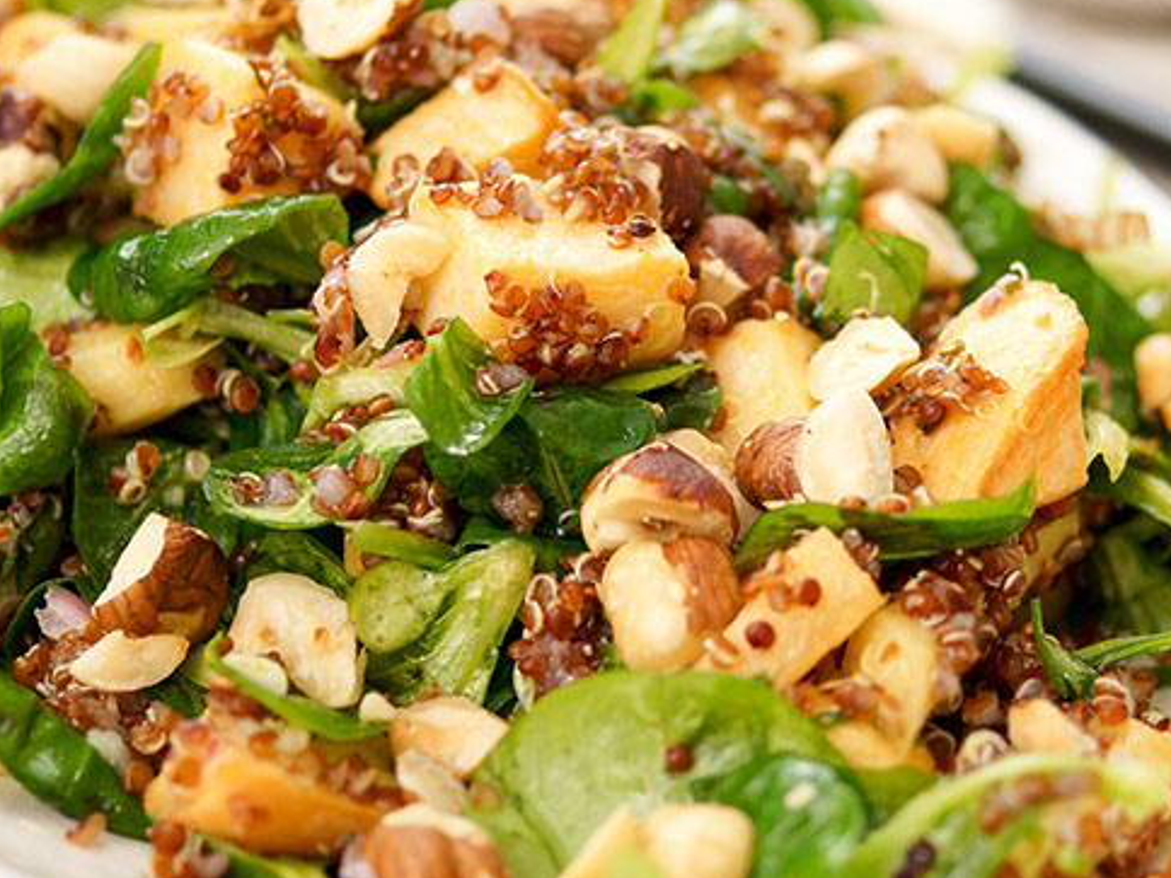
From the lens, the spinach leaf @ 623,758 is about 25.1 cm away.
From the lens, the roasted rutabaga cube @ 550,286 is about 27.2 cm away.
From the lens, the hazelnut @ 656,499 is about 25.9 cm away.
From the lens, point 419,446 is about 27.7 cm away.
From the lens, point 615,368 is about 27.8 cm away.
